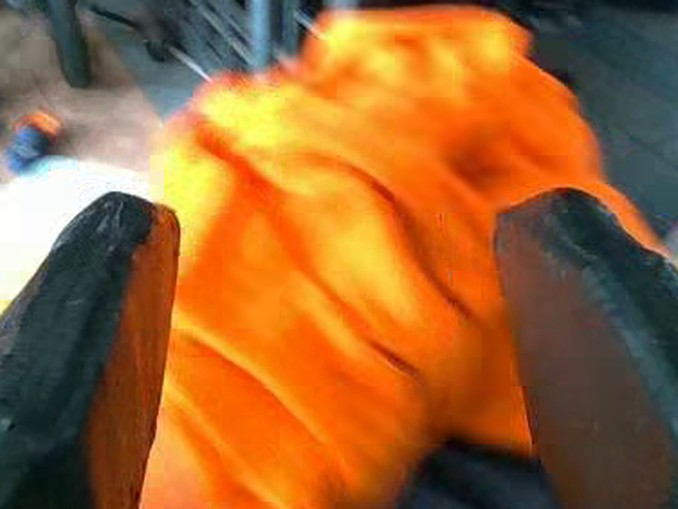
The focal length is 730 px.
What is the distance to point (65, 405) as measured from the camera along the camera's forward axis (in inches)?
2.41

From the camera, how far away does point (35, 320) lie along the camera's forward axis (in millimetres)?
68

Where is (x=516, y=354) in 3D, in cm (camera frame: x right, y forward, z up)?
(2.4, 10.7, -1.4)

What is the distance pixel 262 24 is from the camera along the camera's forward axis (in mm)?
1108

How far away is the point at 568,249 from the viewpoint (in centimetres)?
8.4

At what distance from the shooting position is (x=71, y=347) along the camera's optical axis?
66 mm

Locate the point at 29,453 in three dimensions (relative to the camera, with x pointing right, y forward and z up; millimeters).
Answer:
(-24, 58, -16)

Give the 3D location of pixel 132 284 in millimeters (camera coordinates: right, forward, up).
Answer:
(-22, 77, -3)

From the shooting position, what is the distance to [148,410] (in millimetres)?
89

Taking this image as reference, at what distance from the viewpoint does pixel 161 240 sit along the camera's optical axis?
93 millimetres

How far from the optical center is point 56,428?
60 mm

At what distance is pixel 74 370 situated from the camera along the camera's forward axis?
64mm
